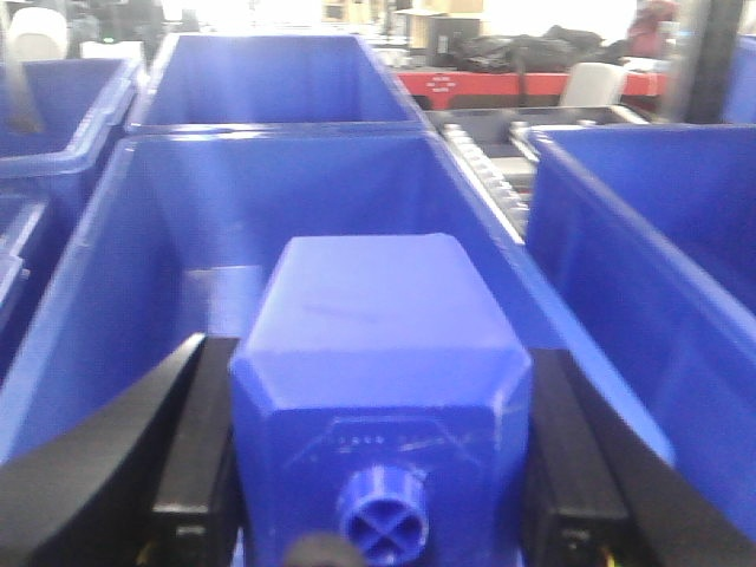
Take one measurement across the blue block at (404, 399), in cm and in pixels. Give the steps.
Actual span ≈ 4.2 cm
Opposite edges: (232, 399), (529, 399)
Apparent span = 529 − 232 = 297 px
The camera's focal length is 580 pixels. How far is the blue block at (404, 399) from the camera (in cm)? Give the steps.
Distance from the camera = focal length × actual span / apparent span = 580 × 4.2 / 297 = 8.2 cm
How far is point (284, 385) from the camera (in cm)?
7.9
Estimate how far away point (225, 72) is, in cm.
95.5
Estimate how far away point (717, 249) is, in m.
0.789
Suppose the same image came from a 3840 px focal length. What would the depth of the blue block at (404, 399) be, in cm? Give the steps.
Distance from the camera = focal length × actual span / apparent span = 3840 × 4.2 / 297 = 54.3 cm
